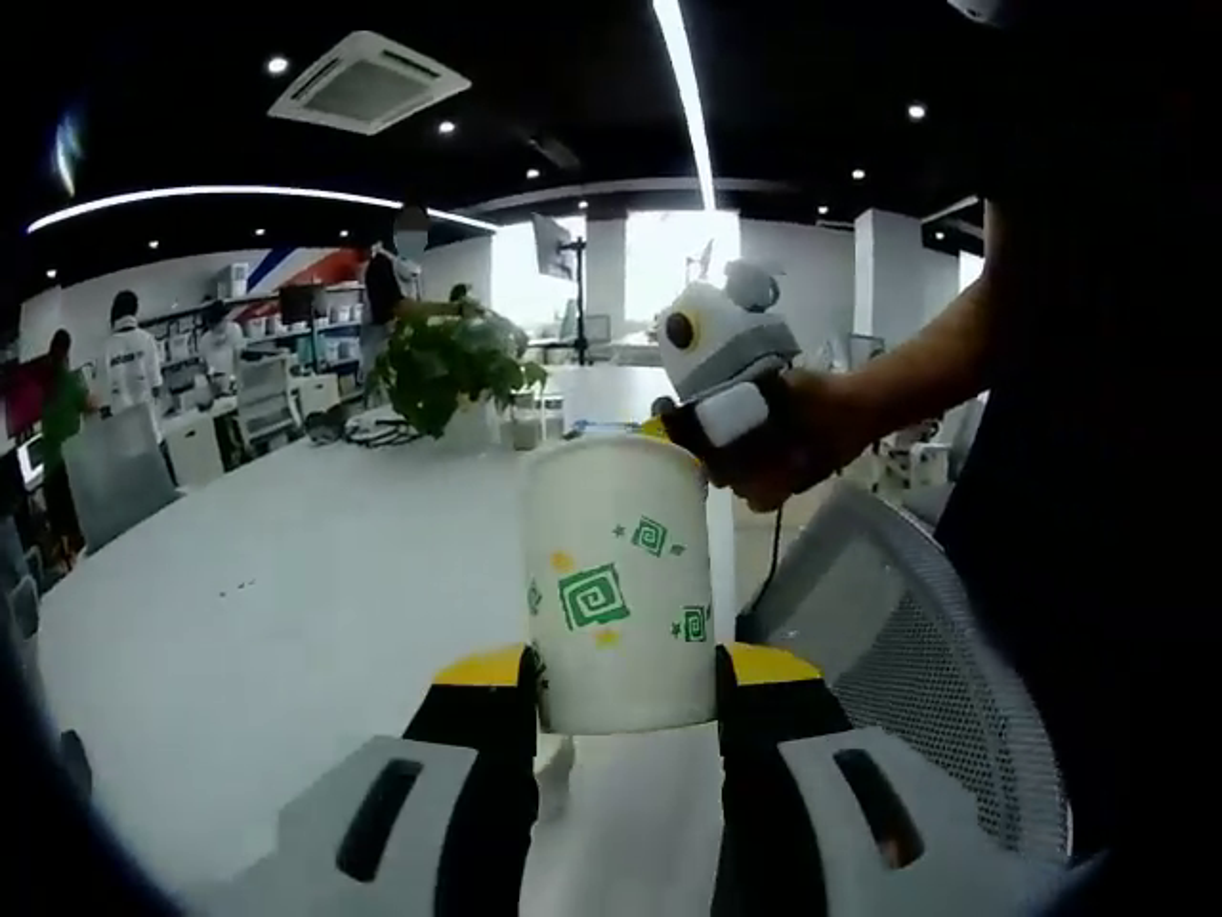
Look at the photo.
Held up at the same distance, which would hide a larger area of the wall behind it, the potted green plant or the paper cup?
(1) the potted green plant
(2) the paper cup
1

Which should you avoid if you want the smaller object, the potted green plant or the paper cup?
(1) the potted green plant
(2) the paper cup
1

A robot must accept the correct claim about distance to the camera. Which does it accept: the paper cup is nearer or the potted green plant is nearer?
(1) the potted green plant is nearer
(2) the paper cup is nearer
2

